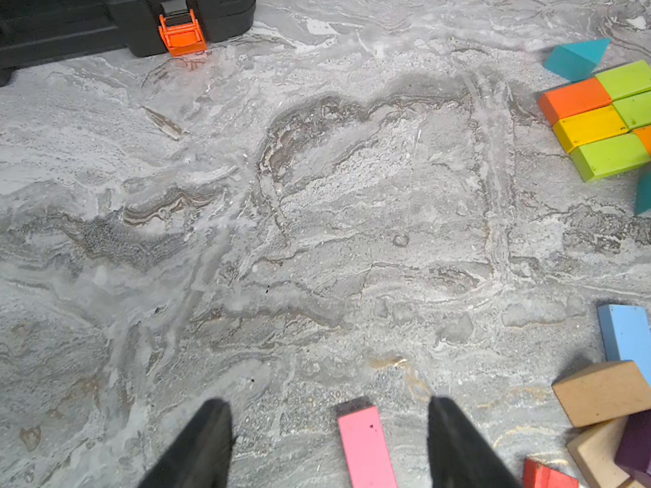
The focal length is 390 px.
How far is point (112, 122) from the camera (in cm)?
37.1
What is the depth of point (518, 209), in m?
0.349
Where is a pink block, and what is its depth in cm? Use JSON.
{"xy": [369, 466], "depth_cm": 26.1}
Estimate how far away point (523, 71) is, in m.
0.408
